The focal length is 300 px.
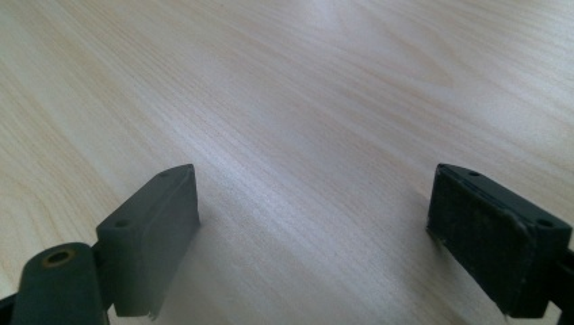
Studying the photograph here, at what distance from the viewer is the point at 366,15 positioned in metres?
0.155

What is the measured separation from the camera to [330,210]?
105 millimetres

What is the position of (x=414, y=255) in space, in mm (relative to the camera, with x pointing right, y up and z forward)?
(43, -31, 97)

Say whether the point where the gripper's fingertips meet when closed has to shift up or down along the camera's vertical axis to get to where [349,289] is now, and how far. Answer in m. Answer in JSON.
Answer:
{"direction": "down", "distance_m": 0.034}

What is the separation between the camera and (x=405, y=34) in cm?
14.7

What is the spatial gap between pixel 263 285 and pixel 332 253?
2.5cm

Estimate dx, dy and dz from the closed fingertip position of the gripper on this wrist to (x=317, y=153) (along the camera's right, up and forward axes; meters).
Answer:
(0.003, 0.010, 0.004)

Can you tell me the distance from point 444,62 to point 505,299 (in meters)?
0.110

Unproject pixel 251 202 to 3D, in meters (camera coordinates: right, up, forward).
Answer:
(-0.013, -0.015, 0.107)

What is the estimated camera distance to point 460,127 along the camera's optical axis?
0.121 m

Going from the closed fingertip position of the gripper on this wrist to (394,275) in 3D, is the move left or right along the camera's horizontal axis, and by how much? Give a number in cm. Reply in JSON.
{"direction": "right", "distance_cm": 2.6}

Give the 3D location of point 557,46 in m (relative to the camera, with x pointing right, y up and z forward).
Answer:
(0.131, 0.056, 0.141)

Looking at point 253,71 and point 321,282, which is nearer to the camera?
point 321,282

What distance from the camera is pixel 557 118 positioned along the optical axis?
122mm

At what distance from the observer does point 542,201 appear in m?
0.105

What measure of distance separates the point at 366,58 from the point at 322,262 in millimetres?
96

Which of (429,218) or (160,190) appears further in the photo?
(429,218)

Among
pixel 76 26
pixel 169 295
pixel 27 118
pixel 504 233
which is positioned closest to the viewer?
pixel 504 233

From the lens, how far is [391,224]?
102 millimetres

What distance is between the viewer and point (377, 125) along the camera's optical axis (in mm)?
122

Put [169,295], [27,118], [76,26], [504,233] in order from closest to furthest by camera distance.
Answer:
[504,233]
[169,295]
[27,118]
[76,26]

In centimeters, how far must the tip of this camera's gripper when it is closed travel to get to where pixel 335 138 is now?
2.0

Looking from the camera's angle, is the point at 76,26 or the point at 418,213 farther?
the point at 76,26

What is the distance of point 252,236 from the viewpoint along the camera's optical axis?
3.98 inches

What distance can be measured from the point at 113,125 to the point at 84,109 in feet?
0.058

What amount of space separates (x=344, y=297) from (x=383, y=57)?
0.108 meters

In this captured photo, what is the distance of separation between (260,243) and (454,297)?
6.3 centimetres
